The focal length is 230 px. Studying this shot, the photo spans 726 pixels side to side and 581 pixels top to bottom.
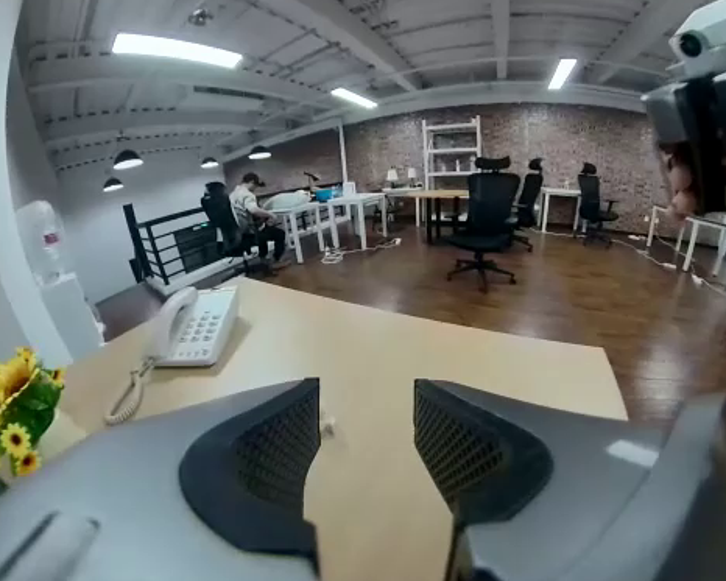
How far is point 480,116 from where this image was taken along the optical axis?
11.143 ft

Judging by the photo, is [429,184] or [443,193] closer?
[443,193]

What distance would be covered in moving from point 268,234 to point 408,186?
10.113 ft

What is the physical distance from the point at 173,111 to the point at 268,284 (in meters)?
4.92

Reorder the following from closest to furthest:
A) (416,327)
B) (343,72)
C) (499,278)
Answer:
(416,327), (499,278), (343,72)

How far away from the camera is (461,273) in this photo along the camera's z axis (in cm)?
240.2

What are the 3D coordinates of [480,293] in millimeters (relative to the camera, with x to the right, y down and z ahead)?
(1057, 38, 1991)

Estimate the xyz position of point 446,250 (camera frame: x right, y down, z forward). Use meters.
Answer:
(1.146, -0.549, 3.091)

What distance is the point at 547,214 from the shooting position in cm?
367.1

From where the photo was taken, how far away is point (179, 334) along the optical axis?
400 mm

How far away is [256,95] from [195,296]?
4605 mm

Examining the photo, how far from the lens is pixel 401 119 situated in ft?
13.05

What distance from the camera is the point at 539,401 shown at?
0.853ft

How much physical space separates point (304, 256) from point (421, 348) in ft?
10.47

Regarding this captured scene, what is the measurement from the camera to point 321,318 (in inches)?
19.77

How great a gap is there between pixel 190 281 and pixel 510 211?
12.285 ft

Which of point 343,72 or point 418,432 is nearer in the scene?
point 418,432

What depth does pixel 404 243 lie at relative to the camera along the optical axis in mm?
3515

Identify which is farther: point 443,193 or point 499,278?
point 443,193

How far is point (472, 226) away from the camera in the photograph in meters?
2.04

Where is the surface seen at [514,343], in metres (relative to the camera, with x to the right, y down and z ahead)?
(0.262, 0.095, 0.365)

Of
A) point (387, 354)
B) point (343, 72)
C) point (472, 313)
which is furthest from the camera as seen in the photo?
point (343, 72)

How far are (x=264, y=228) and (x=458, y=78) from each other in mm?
4263
